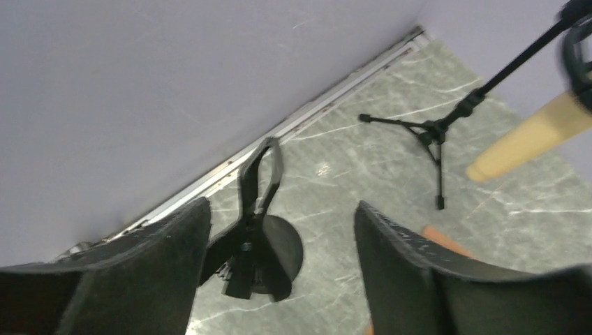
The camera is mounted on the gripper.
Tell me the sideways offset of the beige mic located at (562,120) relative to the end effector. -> Should be 21.4 centimetres to the right.
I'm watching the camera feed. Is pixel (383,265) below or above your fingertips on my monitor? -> Pixel (383,265) appears below the fingertips in the picture.
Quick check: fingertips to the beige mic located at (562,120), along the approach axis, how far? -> Around 9.8 centimetres forward.
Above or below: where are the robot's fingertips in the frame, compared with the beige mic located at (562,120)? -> In the frame, the robot's fingertips are below the beige mic located at (562,120).
